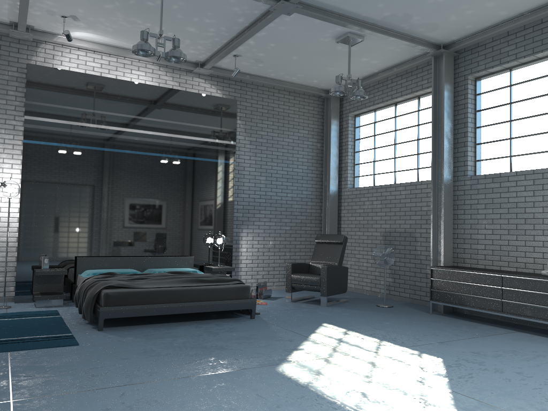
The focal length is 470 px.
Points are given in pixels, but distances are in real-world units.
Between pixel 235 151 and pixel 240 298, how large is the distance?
139 inches

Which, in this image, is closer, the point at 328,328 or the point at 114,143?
the point at 328,328

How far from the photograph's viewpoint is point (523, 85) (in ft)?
21.3

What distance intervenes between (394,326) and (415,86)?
417 cm

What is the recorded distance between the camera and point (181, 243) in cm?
803

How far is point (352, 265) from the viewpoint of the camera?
361 inches

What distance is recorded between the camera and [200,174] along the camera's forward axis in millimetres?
8253

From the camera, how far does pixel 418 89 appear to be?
7.90 metres

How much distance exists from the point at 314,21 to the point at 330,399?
5.02 metres

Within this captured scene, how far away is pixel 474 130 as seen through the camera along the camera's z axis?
708 cm

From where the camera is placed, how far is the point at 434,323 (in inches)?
239

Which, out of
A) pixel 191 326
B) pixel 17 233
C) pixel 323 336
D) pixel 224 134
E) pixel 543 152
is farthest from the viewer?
pixel 224 134

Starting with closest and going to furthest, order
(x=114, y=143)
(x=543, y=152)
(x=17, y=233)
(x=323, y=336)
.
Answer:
1. (x=323, y=336)
2. (x=543, y=152)
3. (x=17, y=233)
4. (x=114, y=143)

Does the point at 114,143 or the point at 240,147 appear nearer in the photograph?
the point at 114,143

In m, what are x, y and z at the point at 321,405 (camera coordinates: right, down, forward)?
(0.31, 1.31, 3.11)

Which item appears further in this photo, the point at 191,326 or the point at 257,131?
the point at 257,131

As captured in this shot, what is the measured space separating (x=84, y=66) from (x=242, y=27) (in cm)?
269

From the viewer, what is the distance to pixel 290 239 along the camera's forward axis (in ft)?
30.5

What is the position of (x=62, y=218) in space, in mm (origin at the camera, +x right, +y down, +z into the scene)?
(-3181, 189, 7133)

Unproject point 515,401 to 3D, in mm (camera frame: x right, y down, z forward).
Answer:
(1662, 1352, 3271)

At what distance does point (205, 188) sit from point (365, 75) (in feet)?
11.7

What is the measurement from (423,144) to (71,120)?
18.6ft

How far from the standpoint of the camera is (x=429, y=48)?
703 cm
